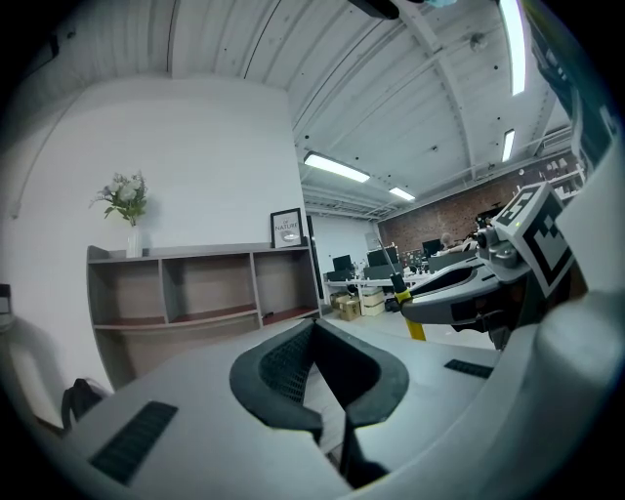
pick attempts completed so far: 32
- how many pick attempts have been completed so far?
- 32 pick attempts have been completed so far.
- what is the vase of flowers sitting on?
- the top of the grey shelf unit
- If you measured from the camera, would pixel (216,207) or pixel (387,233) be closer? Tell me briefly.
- Going with pixel (216,207).
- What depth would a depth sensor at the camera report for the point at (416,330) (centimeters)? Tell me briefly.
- About 14 centimetres from the camera.
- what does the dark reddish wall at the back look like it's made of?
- brick
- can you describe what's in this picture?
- a fisheye view of an office with a gripper up close, a grey shelf with flowers and a framed print against a white wall, and desks with monitors in the background.
